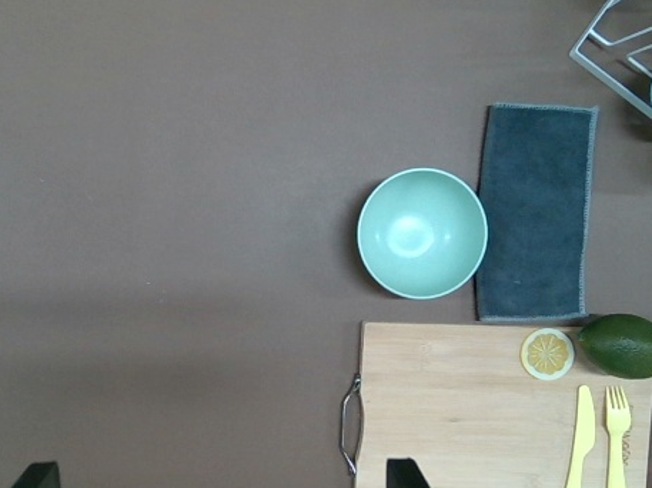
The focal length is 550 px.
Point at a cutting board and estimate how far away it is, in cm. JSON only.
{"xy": [452, 404], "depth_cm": 61.0}
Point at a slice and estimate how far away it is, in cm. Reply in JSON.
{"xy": [548, 351], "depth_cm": 60.5}
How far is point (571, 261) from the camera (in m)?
0.607
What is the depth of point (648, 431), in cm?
61.2
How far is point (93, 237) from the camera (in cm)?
61.1
